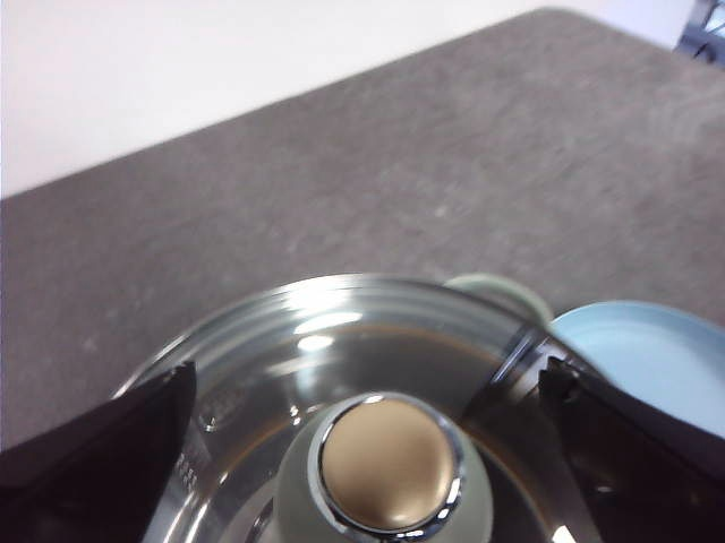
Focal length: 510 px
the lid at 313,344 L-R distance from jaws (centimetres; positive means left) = 3
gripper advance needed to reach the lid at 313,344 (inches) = 5
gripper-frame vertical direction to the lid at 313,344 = down
